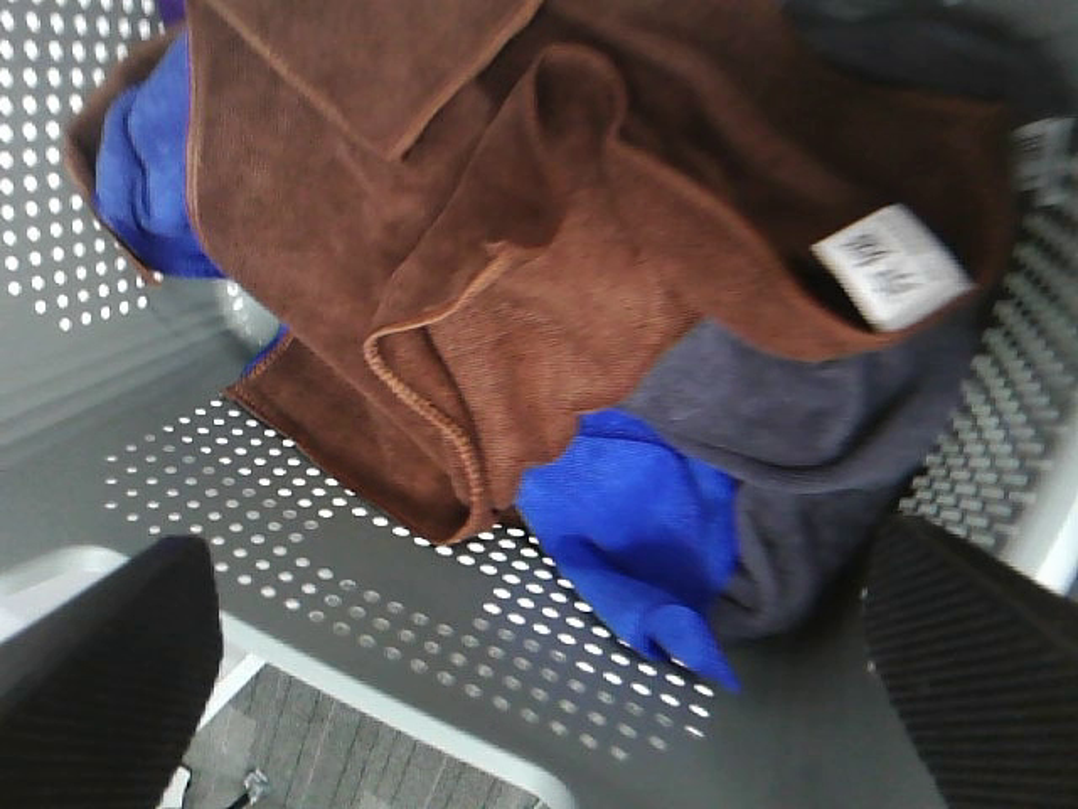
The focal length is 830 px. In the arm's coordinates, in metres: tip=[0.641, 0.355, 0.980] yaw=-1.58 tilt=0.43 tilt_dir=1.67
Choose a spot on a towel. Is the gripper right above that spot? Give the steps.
Towel: pixel (507, 219)
Spot straight below the gripper: (749, 283)
Gap right in the image ≈ -0.082 m
Gap up in the image ≈ 0.011 m
Image right, in the arm's axes = (cos(yaw), sin(yaw)) = (cos(-1.58), sin(-1.58)) = (-0.009, -1.000)
Image up, in the arm's axes = (-sin(yaw), cos(yaw)) = (1.000, -0.009)
Move = gap right × image right + gap up × image up = -0.082 × (-0.009, -1.000) + 0.011 × (1.000, -0.009) = (0.012, 0.082) m
New position = tip + move = (0.641, 0.355) + (0.012, 0.082) = (0.653, 0.437) m
Distance to move = √(0.012² + 0.082²) = 0.083 m
Lined up (within 0.02 m)? 0.083 ≥ 0.02, so no
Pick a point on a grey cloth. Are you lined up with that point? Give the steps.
Grey cloth: pixel (809, 439)
Spot straight below the gripper: (749, 283)
Gap right in the image ≈ 0.024 m
Gap up in the image ≈ -0.054 m
Image right, in the arm's axes = (cos(yaw), sin(yaw)) = (cos(-1.58), sin(-1.58)) = (-0.009, -1.000)
Image up, in the arm's axes = (-sin(yaw), cos(yaw)) = (1.000, -0.009)
Move = gap right × image right + gap up × image up = 0.024 × (-0.009, -1.000) + (-0.054) × (1.000, -0.009) = (-0.054, -0.024) m
New position = tip + move = (0.641, 0.355) + (-0.054, -0.024) = (0.587, 0.331) m
Distance to move = √((-0.054)² + (-0.024)²) = 0.059 m
Lined up (within 0.02 m)? 0.059 ≥ 0.02, so no
